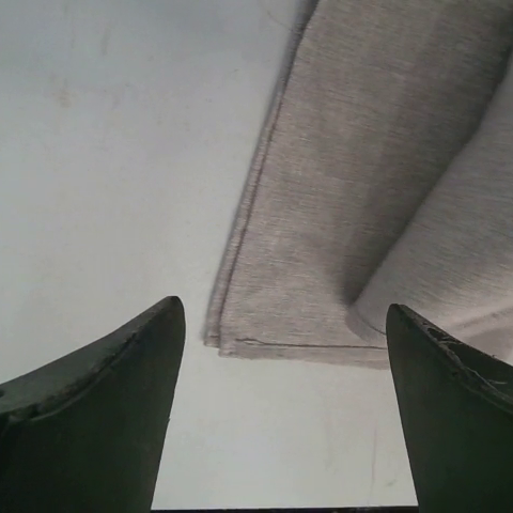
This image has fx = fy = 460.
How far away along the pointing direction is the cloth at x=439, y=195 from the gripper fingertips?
about 11.1 centimeters

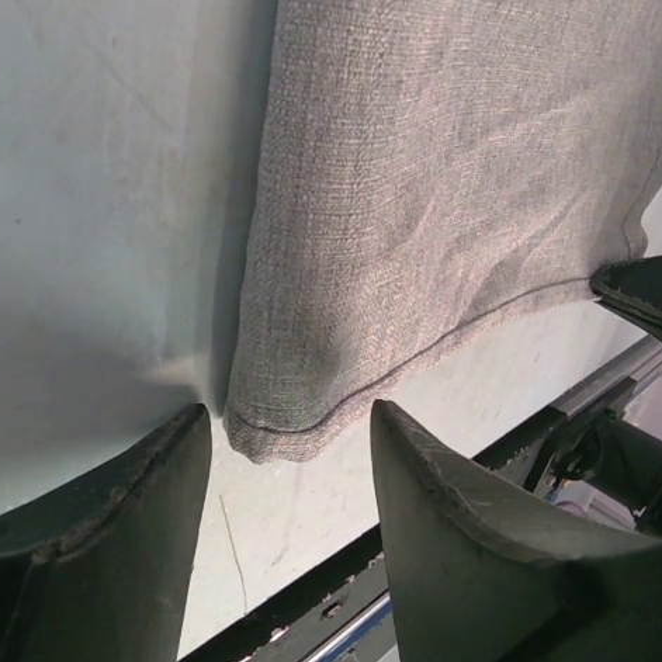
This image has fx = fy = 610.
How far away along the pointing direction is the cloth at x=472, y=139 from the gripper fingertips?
about 7.4 centimeters

